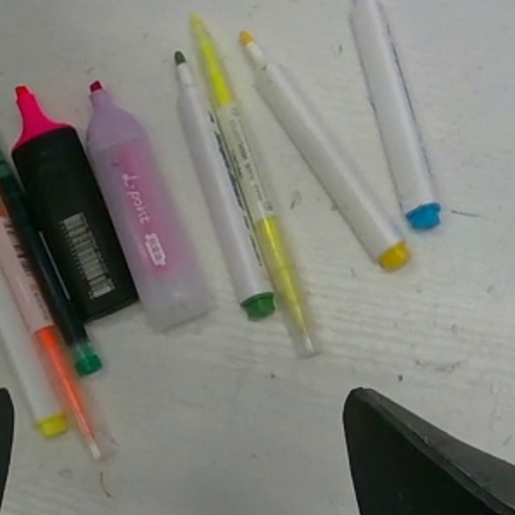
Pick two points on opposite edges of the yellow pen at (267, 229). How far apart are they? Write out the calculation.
Actual size ≈ 14.5 cm
Endpoints: (194, 15), (311, 355)
Size in the image = √((311 - 194)² + (355 - 15)²) = 360 px
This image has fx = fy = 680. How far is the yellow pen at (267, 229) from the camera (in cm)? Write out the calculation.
Distance from the camera = focal length × actual size / size in the image = 680 × 14.5 / 360 = 27.4 cm
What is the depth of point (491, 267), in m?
0.247
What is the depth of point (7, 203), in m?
0.266
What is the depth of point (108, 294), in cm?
25.2
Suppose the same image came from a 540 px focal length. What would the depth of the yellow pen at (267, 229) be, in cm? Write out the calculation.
Distance from the camera = focal length × actual size / size in the image = 540 × 14.5 / 360 = 21.8 cm
